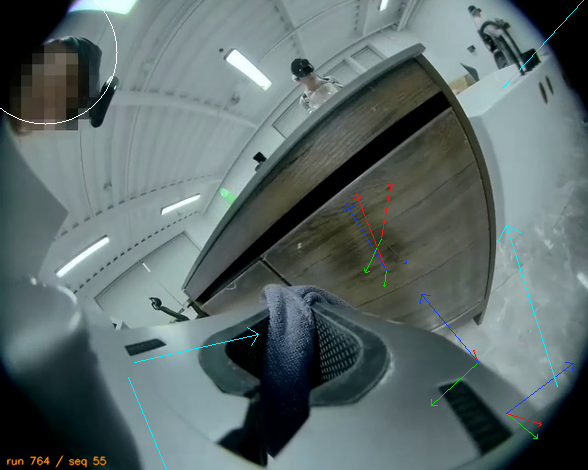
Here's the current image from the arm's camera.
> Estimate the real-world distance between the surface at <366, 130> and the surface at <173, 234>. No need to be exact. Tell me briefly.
The surface at <366, 130> and the surface at <173, 234> are 5.30 m apart.
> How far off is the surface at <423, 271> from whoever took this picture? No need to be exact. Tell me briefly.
Along the camera's viewing axis, the surface at <423, 271> is 0.18 m out.
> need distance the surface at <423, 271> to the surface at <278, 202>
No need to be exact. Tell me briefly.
Measured in 3D, the distance from the surface at <423, 271> to the surface at <278, 202> is 0.25 m.
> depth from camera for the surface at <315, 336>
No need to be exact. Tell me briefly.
Relative to the camera, the surface at <315, 336> sits at a depth of 0.09 m.
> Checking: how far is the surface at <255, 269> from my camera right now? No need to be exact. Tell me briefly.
The surface at <255, 269> has a depth from the camera of 0.25 m.
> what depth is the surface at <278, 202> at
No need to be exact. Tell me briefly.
The depth of the surface at <278, 202> is 0.18 m.
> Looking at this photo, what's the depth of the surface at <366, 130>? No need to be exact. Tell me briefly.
The range from the camera to the surface at <366, 130> is 0.12 m.
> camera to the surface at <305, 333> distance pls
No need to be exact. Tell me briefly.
The camera sees the surface at <305, 333> at a depth of 0.08 m.
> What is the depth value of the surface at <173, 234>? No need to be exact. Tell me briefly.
Relative to the camera, the surface at <173, 234> sits at a depth of 3.62 m.
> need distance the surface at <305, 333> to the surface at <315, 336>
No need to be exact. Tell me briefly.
A string stretched from the surface at <305, 333> to the surface at <315, 336> would measure 0.01 m.
